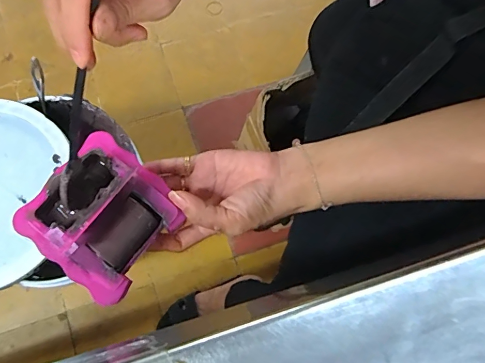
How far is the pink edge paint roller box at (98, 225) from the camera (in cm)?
32.1
